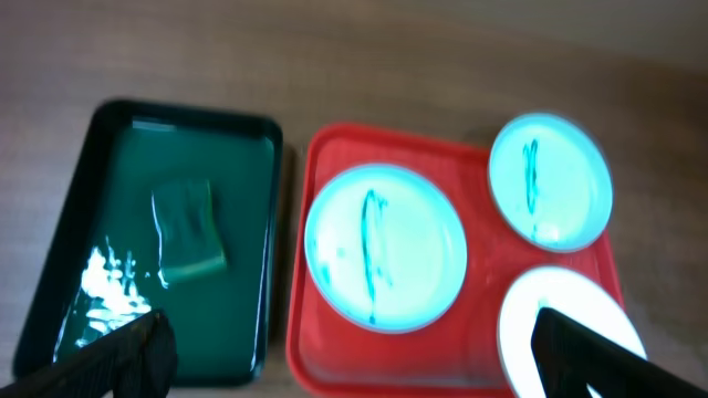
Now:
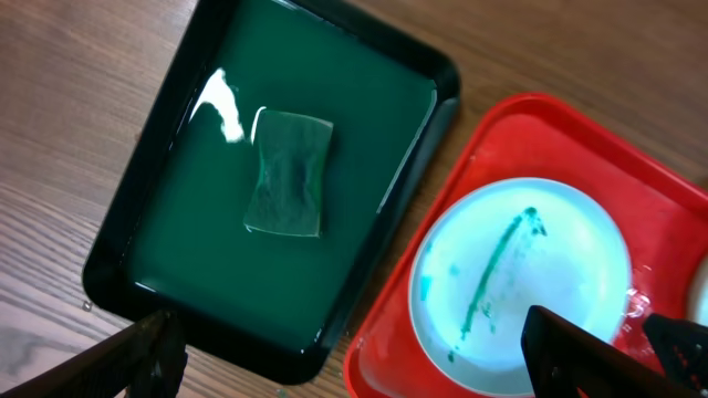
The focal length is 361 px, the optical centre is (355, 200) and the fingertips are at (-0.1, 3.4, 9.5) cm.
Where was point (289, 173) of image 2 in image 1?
[187, 221]
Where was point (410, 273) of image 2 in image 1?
[309, 268]
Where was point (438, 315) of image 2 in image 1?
[346, 290]
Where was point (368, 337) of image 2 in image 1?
[300, 335]
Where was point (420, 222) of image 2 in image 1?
[297, 230]
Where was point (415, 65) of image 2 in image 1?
[246, 132]
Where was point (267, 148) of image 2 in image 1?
[164, 212]
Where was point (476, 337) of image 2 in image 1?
[382, 294]
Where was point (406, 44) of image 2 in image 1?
[235, 119]
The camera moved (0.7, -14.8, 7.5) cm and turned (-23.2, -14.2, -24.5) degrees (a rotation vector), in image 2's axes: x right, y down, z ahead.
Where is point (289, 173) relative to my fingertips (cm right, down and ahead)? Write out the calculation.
Same point in image 1: (187, 221)
Lens distortion: small
With the camera's turn undone = (187, 221) rotated by (23.2, 14.2, 24.5) degrees = (313, 22)
Parallax in y = 22 − 173 = -151 px
Pixels from centre = 22 − 200 = -178 px
Depth = (focal length × move down − pixels from centre × move ahead) / parallax = (361 × (-14.8) − (-178) × 7.5) / (-151) = (-5342.8 − (-1335)) / (-151) = -4007.8 / (-151) = 26.5 cm
Right of the camera = (x − centre x) × depth / focal length = (289 − 355) × 26.5 / 361 = -4.8 cm
Down from the camera = (y − centre y) × depth / focal length = (173 − 200) × 26.5 / 361 = -2.0 cm
Offset = (right, down, depth) − fingertips = (-4.8, -2.0, 26.5) − (-0.1, 3.4, 9.5) = (-4.7, -5.4, 17.0) cm
Between the fingers? no
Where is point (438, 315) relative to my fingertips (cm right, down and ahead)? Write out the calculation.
Same point in image 1: (346, 290)
Lens distortion: small
With the camera's turn undone = (346, 290) rotated by (23.2, 14.2, 24.5) degrees = (429, 153)
Parallax in y = 153 − 315 = -162 px
Pixels from centre = 153 − 200 = -47 px
Depth = (focal length × move down − pixels from centre × move ahead) / parallax = (361 × (-14.8) − (-47) × 7.5) / (-162) = (-5342.8 − (-352.5)) / (-162) = -4990.3 / (-162) = 30.8 cm
Right of the camera = (x − centre x) × depth / focal length = (438 − 355) × 30.8 / 361 = 7.1 cm
Down from the camera = (y − centre y) × depth / focal length = (315 − 200) × 30.8 / 361 = 9.8 cm
Offset = (right, down, depth) − fingertips = (7.1, 9.8, 30.8) − (-0.1, 3.4, 9.5) = (7.2, 6.4, 21.3) cm
Between the fingers? no
